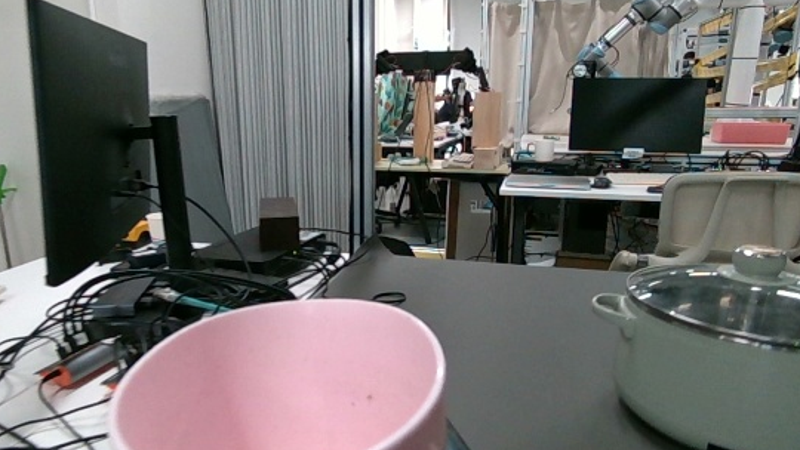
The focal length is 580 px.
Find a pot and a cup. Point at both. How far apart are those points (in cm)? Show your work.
Pot: at (716, 360), depth: about 52.1 cm
Cup: at (277, 430), depth: about 14.4 cm
Difference in the image plane: about 36.1 cm
Depth difference = 52.1 - 14.4 = 37.7 cm
Straight-line distance = sqrt(difference in the image plane^2 + depth difference^2) = sqrt(36.1^2 + 37.7^2) = 52.2 cm
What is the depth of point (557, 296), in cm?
101.3
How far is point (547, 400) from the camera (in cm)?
66.9
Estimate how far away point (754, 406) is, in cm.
50.9
